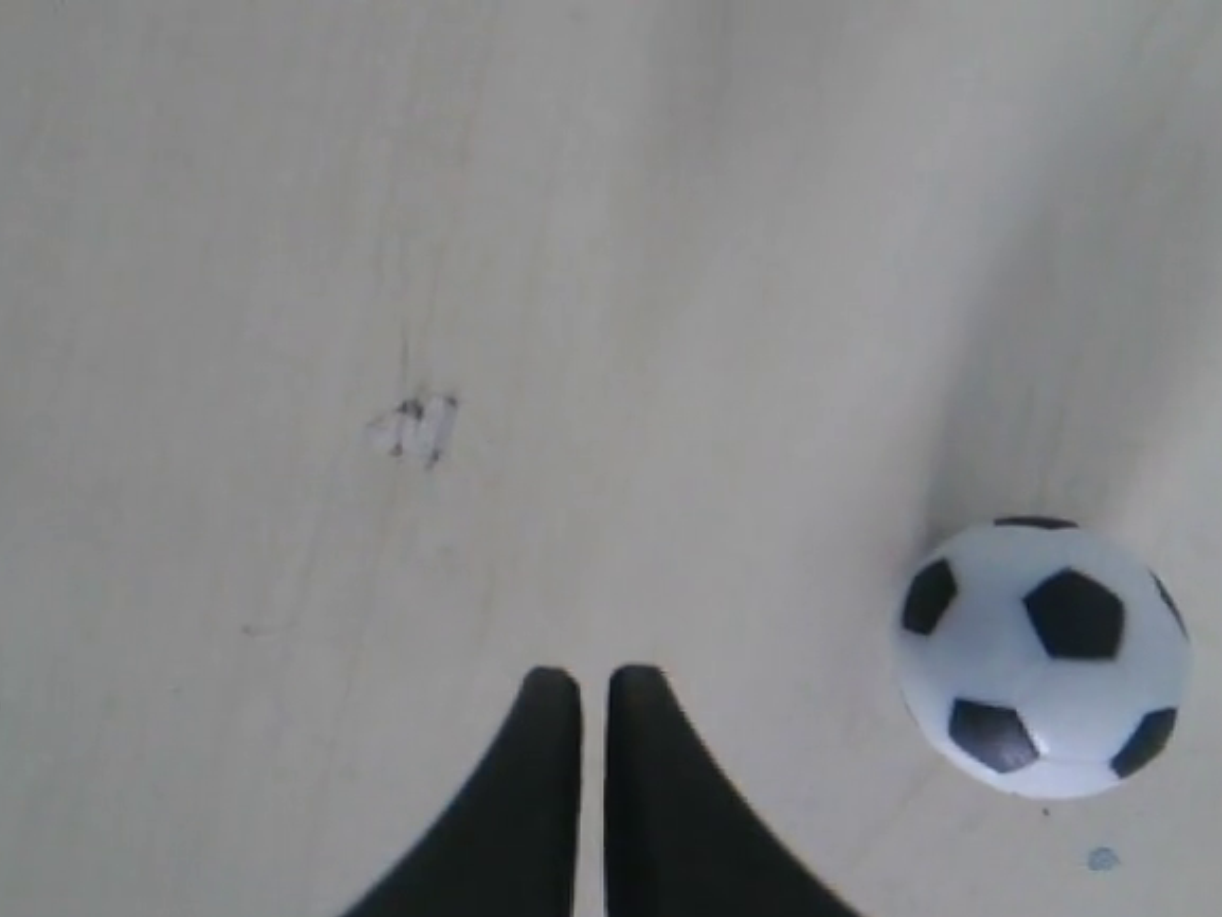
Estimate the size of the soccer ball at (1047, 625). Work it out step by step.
Physical span ≈ 3.4 cm
Edges: (1001, 788), (1076, 525)
Span in pixels = √((1076 - 1001)² + (788 - 525)²) = 273 px
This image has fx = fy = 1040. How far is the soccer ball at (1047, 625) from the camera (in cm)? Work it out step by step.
Distance = focal length · physical span / span in pixels = 1040 · 3.4 / 273 = 13.0 cm
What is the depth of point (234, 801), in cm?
15.0
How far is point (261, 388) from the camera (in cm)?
13.9
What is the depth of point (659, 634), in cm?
15.1
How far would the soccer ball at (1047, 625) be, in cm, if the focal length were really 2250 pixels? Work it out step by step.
Distance = focal length · physical span / span in pixels = 2250 · 3.4 / 273 = 28.0 cm
